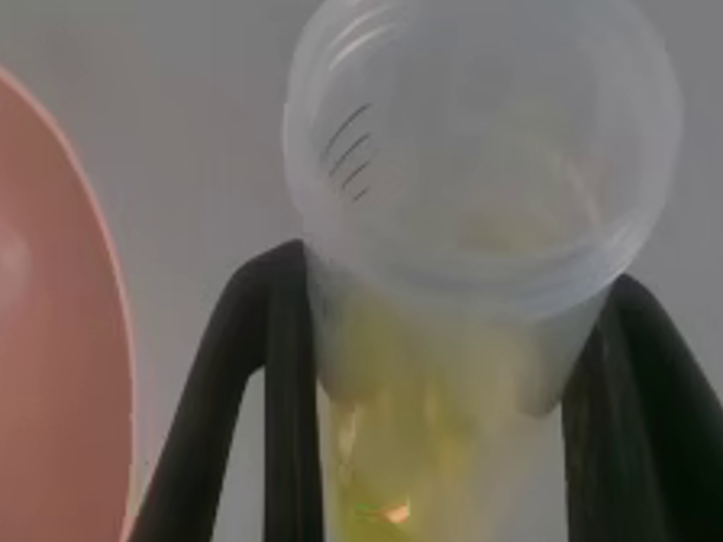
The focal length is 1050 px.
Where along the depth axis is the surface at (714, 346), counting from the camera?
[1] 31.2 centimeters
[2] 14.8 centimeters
[1]
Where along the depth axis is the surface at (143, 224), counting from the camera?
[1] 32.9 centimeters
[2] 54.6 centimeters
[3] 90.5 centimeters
[1]
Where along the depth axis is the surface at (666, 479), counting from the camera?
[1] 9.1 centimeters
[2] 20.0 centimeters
[1]
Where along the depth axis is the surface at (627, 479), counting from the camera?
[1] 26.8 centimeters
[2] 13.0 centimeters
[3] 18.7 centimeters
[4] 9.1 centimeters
[4]
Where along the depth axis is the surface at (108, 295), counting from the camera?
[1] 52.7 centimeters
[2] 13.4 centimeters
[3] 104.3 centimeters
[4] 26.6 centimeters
[4]
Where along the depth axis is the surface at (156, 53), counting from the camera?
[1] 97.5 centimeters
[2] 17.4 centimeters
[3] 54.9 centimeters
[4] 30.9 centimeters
[4]
